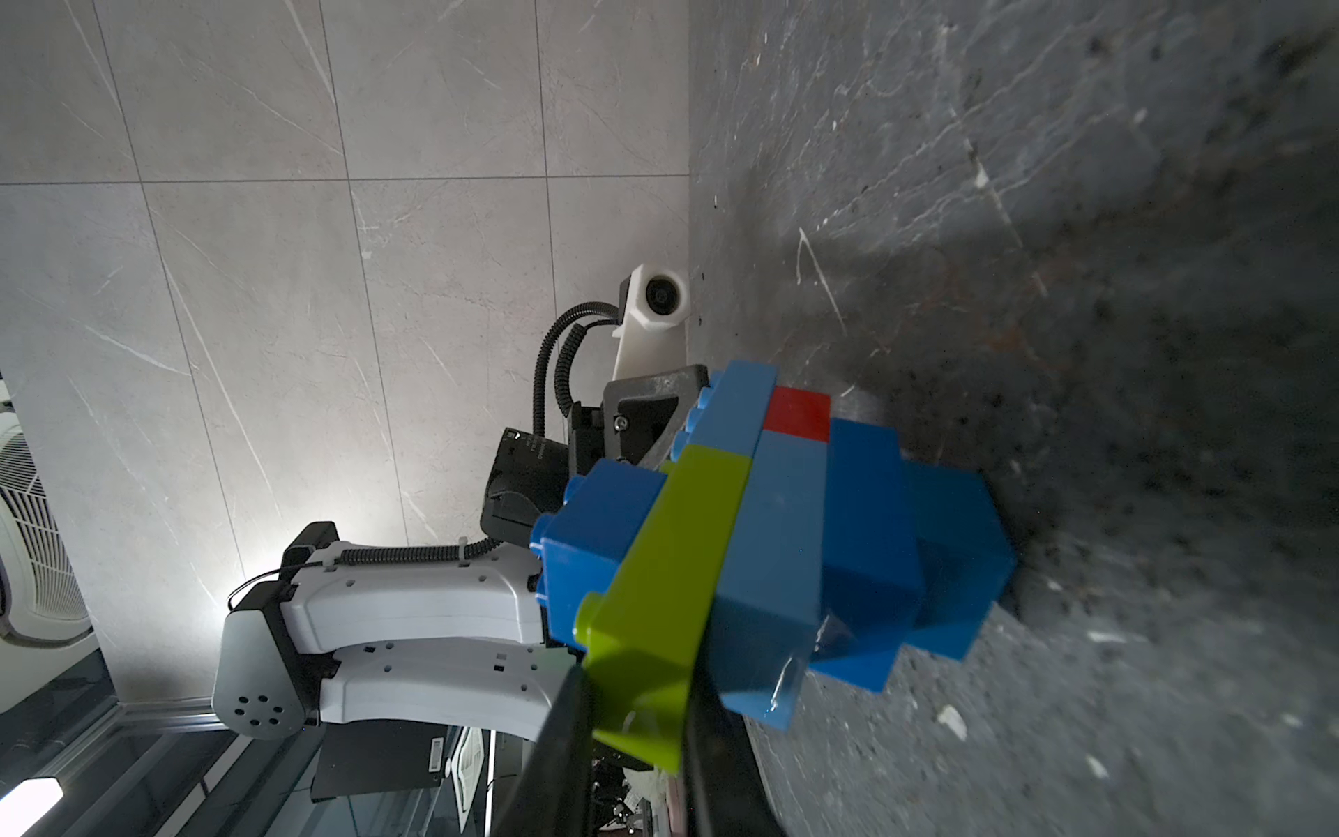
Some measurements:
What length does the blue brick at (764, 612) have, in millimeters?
63 millimeters

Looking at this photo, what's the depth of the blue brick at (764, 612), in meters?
0.082 meters

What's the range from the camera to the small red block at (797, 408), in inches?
5.5 inches

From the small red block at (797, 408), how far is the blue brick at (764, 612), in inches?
2.8 inches

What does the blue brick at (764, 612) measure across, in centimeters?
1.8 centimeters

